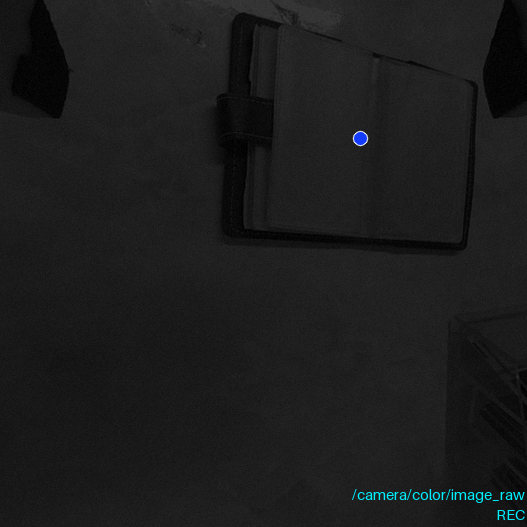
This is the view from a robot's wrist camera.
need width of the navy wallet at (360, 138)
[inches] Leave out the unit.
4.0
